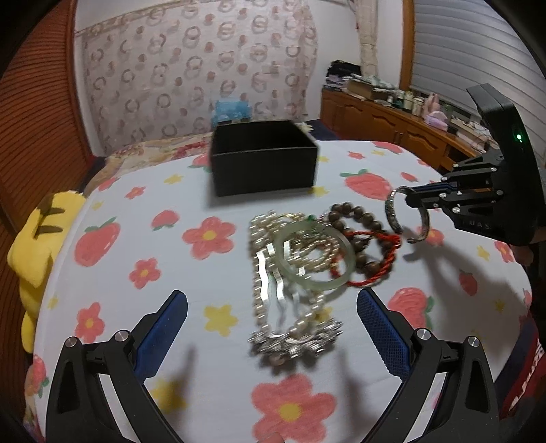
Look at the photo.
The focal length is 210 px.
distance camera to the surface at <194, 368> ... 0.115 metres
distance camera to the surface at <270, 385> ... 0.110 metres
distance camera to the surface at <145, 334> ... 0.065 metres
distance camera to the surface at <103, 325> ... 0.126 metres
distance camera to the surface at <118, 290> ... 0.153 metres
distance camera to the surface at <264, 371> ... 0.117 metres
